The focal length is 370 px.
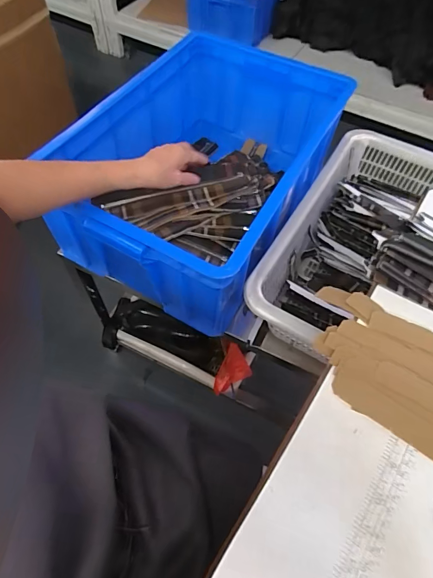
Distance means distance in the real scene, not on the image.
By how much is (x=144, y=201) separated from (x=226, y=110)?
0.40m

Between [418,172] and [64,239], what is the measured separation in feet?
2.18

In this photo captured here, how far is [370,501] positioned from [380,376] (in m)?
0.10

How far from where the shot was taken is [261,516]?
0.938ft

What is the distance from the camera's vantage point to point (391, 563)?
0.891 ft

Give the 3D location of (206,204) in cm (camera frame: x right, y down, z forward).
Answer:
(-1.7, -13.7, 59.2)

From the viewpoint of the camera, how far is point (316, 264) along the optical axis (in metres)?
0.70

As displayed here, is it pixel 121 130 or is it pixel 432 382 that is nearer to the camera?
pixel 432 382

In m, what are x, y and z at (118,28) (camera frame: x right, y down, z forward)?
(-0.496, -1.319, 1.823)

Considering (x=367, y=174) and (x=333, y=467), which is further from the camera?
(x=367, y=174)

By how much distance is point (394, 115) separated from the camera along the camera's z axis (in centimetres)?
149.7

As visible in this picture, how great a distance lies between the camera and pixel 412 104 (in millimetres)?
1504

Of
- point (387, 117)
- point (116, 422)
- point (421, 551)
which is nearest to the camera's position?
point (421, 551)

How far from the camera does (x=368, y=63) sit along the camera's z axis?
63.39 inches

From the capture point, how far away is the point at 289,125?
2.643ft

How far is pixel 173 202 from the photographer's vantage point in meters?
0.59

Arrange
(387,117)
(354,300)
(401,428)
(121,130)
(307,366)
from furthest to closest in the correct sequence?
(387,117), (121,130), (307,366), (354,300), (401,428)

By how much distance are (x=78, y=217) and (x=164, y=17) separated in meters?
1.75

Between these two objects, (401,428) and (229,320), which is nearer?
(401,428)

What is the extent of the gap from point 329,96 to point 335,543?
712mm

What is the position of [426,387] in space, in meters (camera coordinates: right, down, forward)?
(0.183, 0.085, 0.331)

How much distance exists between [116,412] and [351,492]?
299 millimetres

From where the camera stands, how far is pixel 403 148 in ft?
2.24
